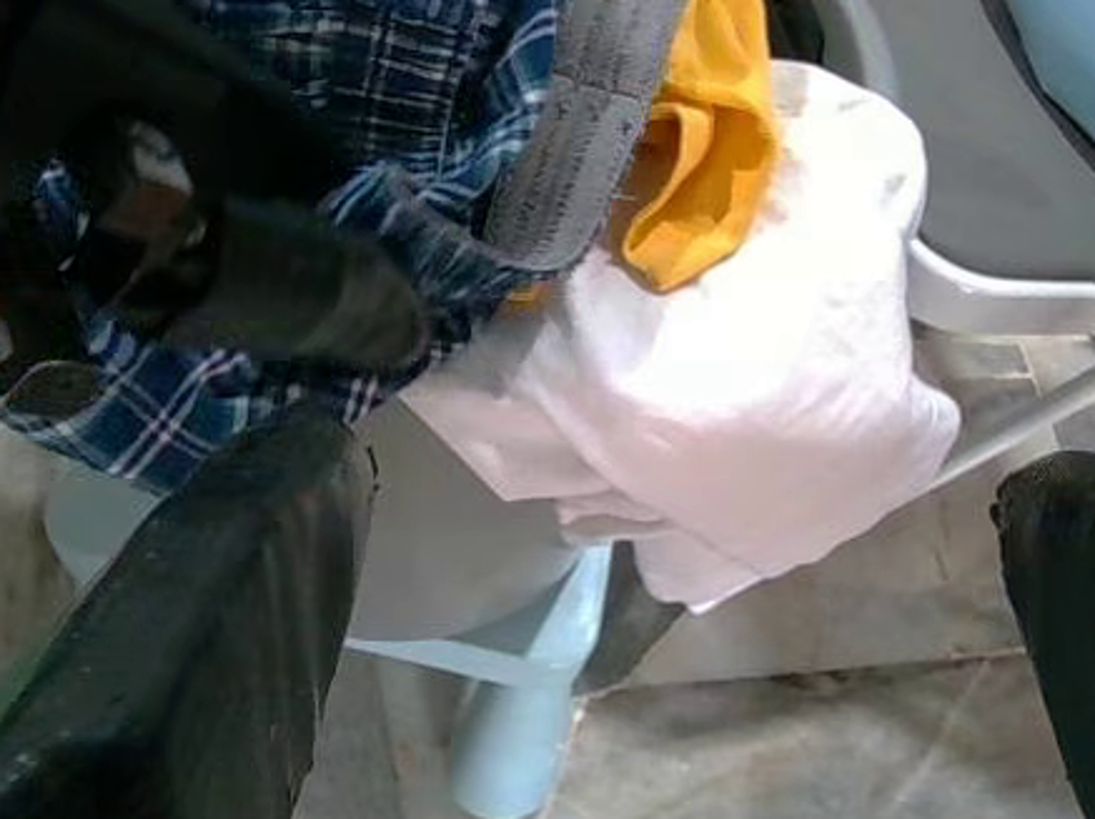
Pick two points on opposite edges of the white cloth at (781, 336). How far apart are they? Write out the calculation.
Physical size ≈ 15.3 cm
Endpoints: (565, 529), (919, 214)
Size in pixels = sqrt((919 - 565)^2 + (529 - 214)^2) = 474 px
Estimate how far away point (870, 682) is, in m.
0.910
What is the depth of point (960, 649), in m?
0.947
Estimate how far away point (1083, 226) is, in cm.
64.6
